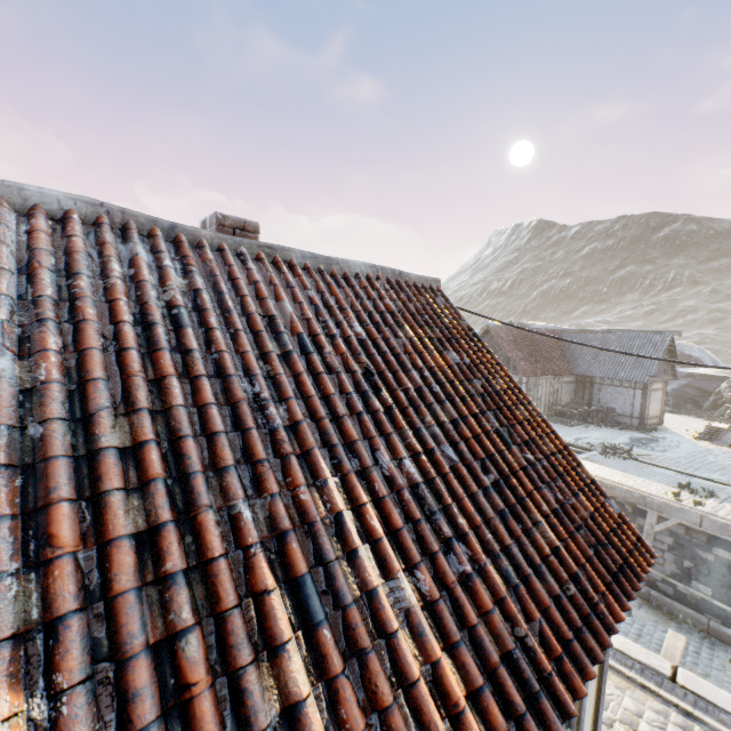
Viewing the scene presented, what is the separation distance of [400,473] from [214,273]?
7.37 ft

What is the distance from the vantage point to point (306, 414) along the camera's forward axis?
105 inches

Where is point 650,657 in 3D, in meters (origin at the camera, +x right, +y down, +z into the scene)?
(4.63, 4.74, 5.93)

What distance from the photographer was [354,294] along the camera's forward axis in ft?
14.0

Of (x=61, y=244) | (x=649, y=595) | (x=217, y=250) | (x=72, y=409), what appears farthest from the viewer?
(x=649, y=595)

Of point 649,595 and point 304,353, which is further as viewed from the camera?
point 649,595

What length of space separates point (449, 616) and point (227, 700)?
4.12ft

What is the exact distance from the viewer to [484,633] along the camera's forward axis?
2.20m

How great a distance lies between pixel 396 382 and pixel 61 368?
98.9 inches

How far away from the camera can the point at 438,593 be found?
2207 millimetres

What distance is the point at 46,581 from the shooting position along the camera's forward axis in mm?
1406

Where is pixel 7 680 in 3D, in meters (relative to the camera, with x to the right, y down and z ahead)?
(-1.17, 1.03, 1.20)

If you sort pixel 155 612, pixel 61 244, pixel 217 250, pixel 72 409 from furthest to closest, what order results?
pixel 217 250, pixel 61 244, pixel 72 409, pixel 155 612

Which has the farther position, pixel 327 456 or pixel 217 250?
pixel 217 250

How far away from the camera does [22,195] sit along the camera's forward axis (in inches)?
99.1

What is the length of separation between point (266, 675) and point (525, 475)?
2.86 meters

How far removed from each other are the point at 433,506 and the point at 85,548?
6.64 feet

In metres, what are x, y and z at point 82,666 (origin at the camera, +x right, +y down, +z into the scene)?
(-1.01, 1.07, 1.30)

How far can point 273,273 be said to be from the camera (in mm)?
3588

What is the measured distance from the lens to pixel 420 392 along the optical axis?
3.60 meters

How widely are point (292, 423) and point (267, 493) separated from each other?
0.56 meters

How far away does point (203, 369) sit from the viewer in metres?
2.40
